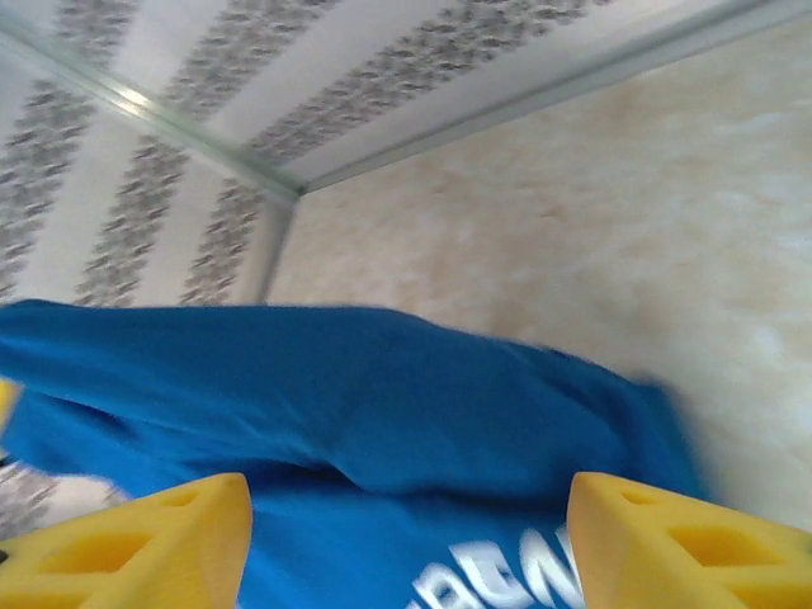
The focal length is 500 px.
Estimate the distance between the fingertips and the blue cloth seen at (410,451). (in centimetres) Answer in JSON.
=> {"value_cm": 10.9}
